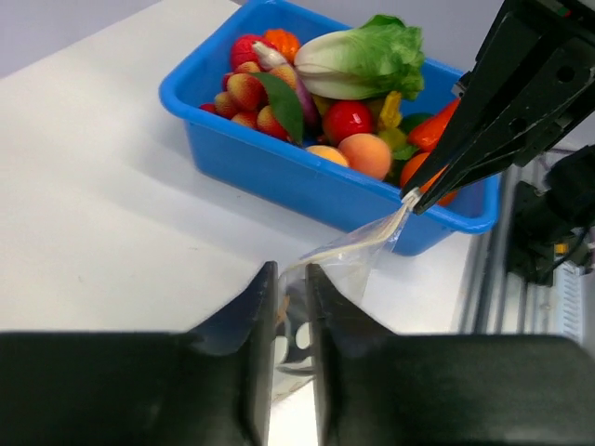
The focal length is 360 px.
Does the food @ <368, 155> lie closer than 100 mm to the tips of the claw? (Y/N)
N
